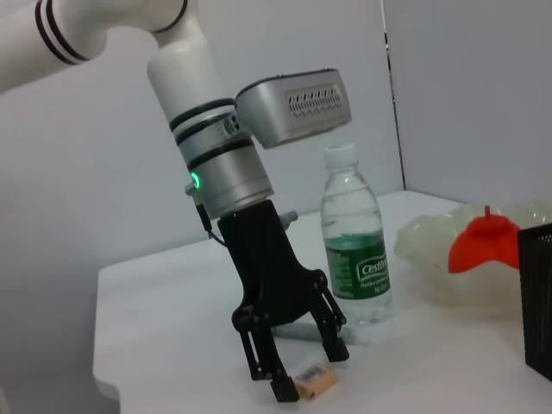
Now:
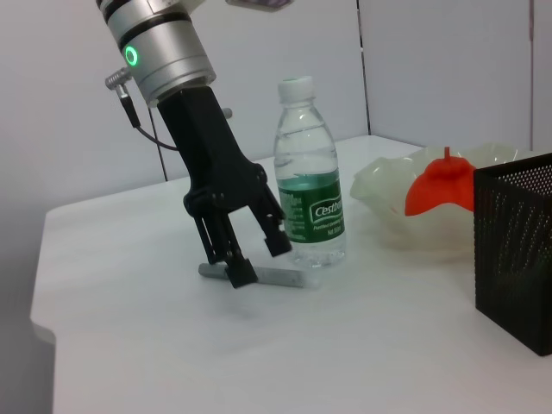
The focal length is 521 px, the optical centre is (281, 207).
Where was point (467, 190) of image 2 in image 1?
[510, 248]
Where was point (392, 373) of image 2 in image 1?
out of view
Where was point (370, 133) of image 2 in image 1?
[406, 187]
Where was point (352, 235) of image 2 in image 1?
[398, 289]
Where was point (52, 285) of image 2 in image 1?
[111, 343]
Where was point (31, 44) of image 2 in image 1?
[90, 116]
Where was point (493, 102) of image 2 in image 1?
[529, 158]
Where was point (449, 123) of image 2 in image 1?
[486, 179]
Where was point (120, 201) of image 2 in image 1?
[168, 259]
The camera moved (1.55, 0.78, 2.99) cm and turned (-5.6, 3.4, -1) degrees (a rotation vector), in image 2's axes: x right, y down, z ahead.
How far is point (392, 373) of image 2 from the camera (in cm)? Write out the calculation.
Match in image 1: out of view, so can't triangulate
Estimated depth: about 34.3 cm
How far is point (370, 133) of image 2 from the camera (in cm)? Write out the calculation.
Match in image 1: (406, 187)
Lens distortion: small
Without the rotation = (406, 187) rotated by (5.6, -3.4, 1) degrees = (375, 138)
Shift in x = 375 - 370 = 5 px, too small to triangulate
Estimated depth: about 101.8 cm
